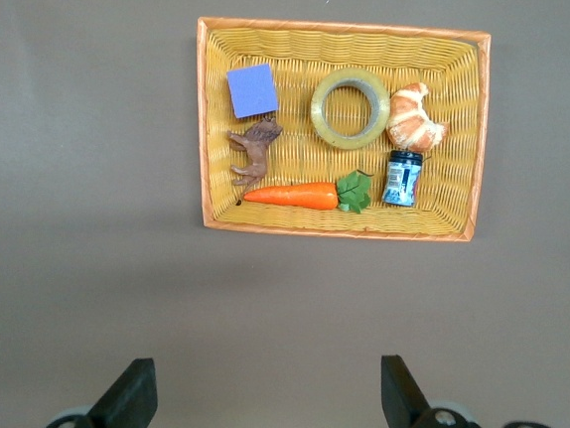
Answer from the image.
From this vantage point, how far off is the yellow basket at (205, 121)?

about 20.6 inches

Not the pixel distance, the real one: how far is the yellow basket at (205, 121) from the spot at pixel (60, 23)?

about 10.9 inches

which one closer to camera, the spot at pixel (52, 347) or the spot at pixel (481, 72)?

the spot at pixel (481, 72)

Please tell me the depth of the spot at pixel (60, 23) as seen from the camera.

about 22.6 inches

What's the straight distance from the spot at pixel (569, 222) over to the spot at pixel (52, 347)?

about 34.6 inches

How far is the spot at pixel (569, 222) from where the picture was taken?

about 23.6 inches

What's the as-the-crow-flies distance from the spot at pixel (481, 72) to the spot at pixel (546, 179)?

about 8.4 inches

